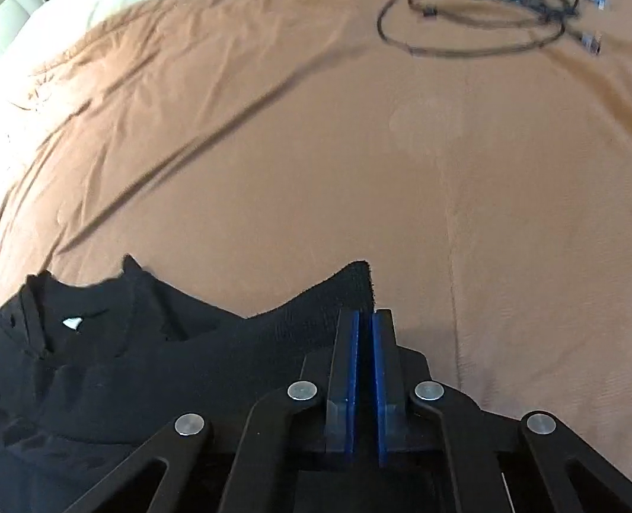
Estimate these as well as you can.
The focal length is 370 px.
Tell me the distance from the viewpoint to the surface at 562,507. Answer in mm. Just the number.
41
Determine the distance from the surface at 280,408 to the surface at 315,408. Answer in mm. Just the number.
8
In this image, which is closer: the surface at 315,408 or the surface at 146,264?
surface at 315,408
